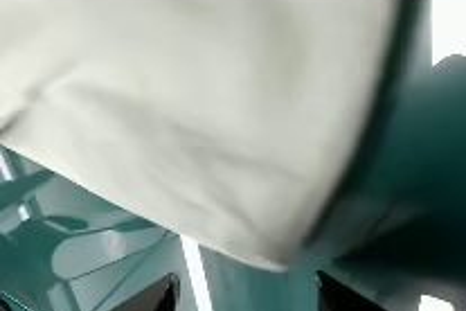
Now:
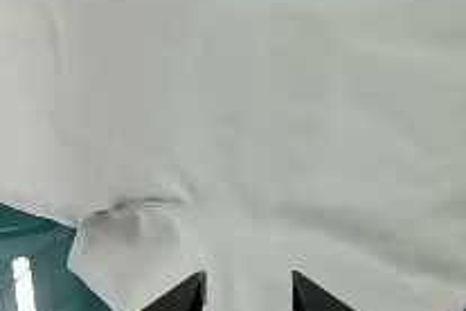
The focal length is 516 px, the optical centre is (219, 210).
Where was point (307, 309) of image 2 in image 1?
on the gripper
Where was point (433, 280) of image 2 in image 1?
out of view
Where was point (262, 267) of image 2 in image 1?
out of view
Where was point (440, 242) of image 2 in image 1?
out of view
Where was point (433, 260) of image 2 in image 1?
out of view
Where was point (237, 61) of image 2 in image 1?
out of view
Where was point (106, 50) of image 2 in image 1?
out of view
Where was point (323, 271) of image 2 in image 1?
out of view
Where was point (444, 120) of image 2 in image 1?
out of view
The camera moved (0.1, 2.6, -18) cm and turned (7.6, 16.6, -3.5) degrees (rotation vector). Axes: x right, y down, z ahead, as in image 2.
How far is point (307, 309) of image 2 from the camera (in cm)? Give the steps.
In image 1: it moves with the camera, so can't triangulate
Depth by eye ≈ 13.5 cm
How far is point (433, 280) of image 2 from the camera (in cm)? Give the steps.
In image 1: out of view, so can't triangulate
Depth by eye ≈ 26.5 cm
